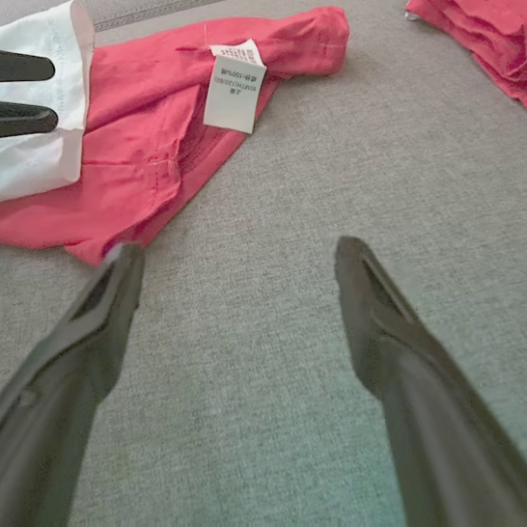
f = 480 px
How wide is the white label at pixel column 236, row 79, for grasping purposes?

1.0 inches

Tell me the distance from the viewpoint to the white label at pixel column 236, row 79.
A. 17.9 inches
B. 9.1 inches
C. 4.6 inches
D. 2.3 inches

B. 9.1 inches

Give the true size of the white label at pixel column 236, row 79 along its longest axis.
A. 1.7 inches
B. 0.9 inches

A. 1.7 inches

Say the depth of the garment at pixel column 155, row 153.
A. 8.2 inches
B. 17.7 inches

A. 8.2 inches

